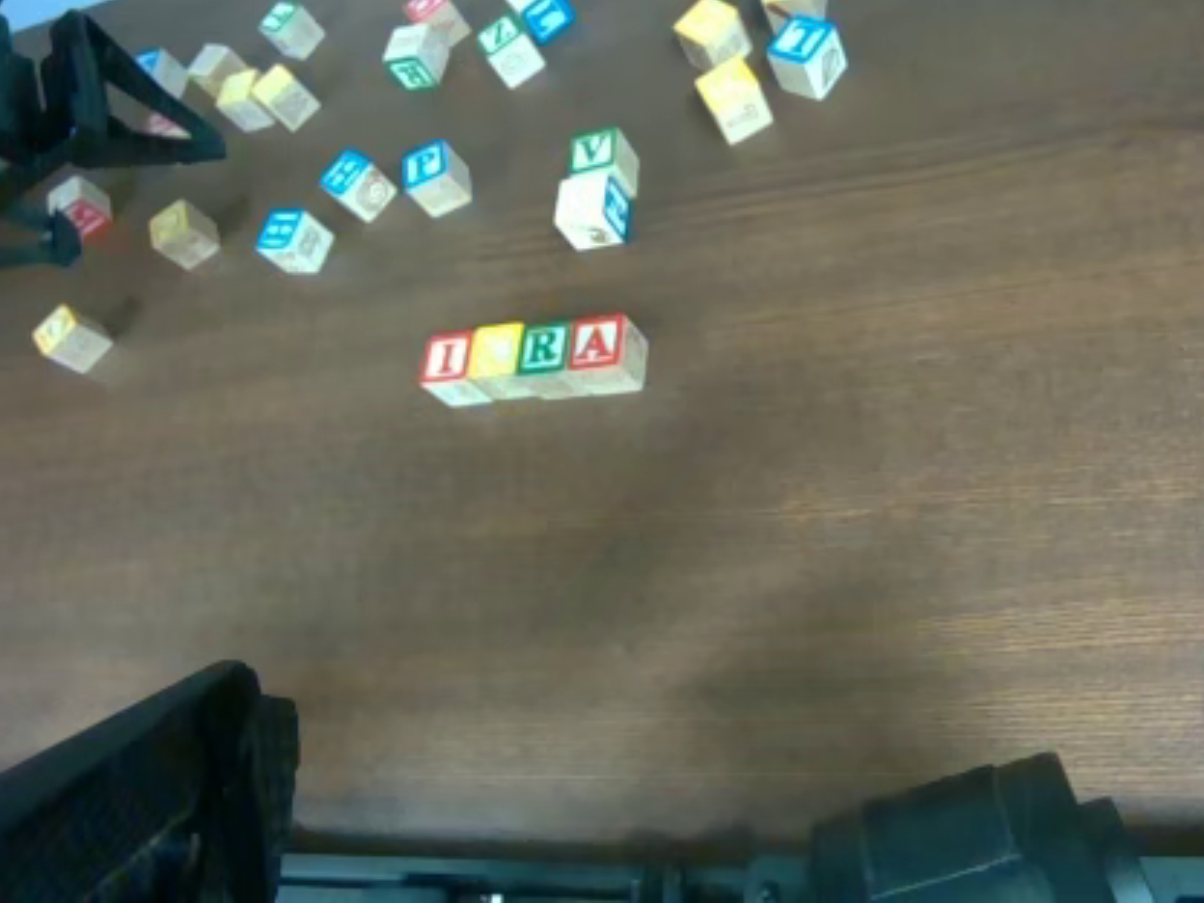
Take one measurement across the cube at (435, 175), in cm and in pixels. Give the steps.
True size ≈ 4.3 cm
Endpoints: (421, 147), (452, 209)
Apparent size = √((452 − 421)² + (209 − 147)²) = 69 px
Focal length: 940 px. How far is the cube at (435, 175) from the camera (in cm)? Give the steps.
Distance from the camera = focal length × true size ÷ apparent size = 940 × 4.3 ÷ 69 = 58.6 cm
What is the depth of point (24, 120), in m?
0.375
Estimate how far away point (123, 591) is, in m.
0.561
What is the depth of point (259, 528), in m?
0.547
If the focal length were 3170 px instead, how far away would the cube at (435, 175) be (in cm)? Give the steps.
Distance from the camera = focal length × true size ÷ apparent size = 3170 × 4.3 ÷ 69 = 197.6 cm
